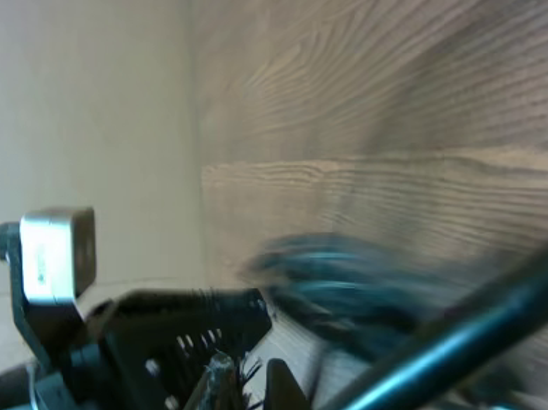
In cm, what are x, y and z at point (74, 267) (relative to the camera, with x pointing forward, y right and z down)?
(20.9, -9.3, 3.0)

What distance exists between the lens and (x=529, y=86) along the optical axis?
0.24m

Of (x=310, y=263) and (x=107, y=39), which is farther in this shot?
(x=107, y=39)

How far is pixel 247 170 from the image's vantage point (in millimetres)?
648

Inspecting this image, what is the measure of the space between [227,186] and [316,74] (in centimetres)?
32.9

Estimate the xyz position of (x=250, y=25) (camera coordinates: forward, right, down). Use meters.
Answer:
(0.602, -0.032, -0.236)

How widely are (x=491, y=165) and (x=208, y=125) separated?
24.67 inches

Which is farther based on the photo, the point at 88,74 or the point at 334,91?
the point at 88,74

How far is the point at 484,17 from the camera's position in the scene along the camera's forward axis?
0.26 metres

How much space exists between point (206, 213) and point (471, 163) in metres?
0.65

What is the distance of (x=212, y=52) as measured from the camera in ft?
2.53

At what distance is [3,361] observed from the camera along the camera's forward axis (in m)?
0.75

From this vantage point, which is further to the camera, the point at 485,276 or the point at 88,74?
the point at 88,74

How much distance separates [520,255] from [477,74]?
0.11 m

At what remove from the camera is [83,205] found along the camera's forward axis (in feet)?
2.65

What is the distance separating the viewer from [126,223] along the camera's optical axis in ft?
2.77

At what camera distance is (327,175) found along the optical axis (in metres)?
0.44

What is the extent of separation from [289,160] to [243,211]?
18.0 centimetres

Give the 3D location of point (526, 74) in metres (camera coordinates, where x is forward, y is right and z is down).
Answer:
(0.241, 0.132, -0.068)

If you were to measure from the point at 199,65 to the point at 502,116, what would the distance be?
68.9 cm

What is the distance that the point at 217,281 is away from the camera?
83.0 cm

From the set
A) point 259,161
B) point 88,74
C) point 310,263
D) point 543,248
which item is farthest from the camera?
point 88,74

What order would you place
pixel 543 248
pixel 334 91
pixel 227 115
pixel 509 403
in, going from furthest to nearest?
1. pixel 227 115
2. pixel 334 91
3. pixel 509 403
4. pixel 543 248
